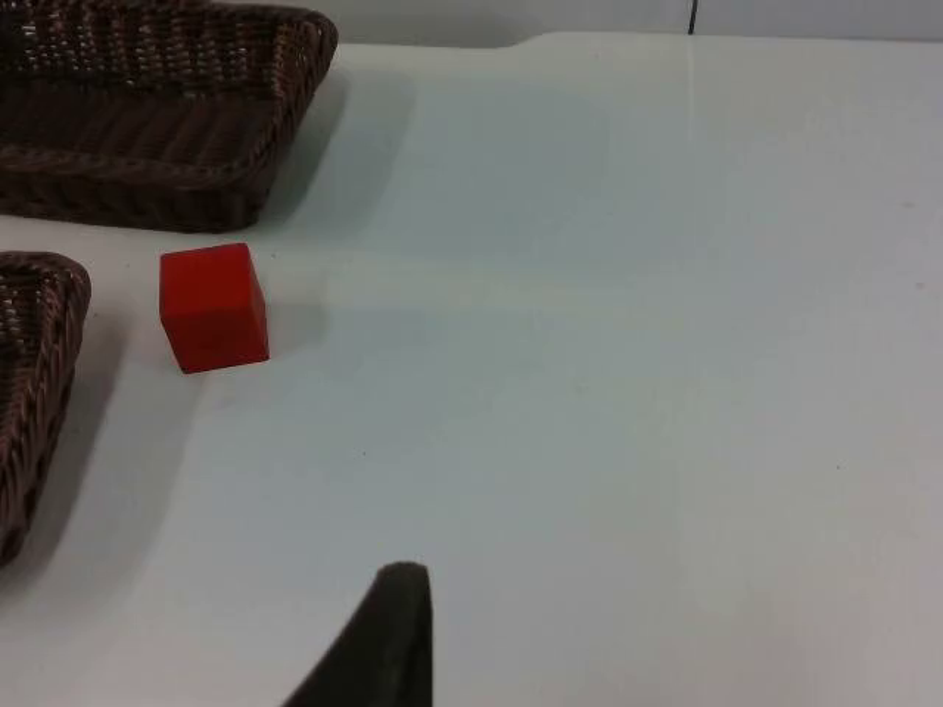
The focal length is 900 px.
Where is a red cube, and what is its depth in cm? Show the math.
Position in the image: (215, 307)
Endpoints: (203, 249), (221, 368)
Size in the image = √((221 - 203)² + (368 - 249)²) = 120 px
True size ≈ 6.6 cm
Depth = focal length · true size / size in the image = 900 · 6.6 / 120 = 49.5 cm
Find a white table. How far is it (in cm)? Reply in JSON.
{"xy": [619, 324], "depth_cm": 51.9}
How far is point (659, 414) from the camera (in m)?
0.48
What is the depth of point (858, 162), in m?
0.61
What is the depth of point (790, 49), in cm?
70.3
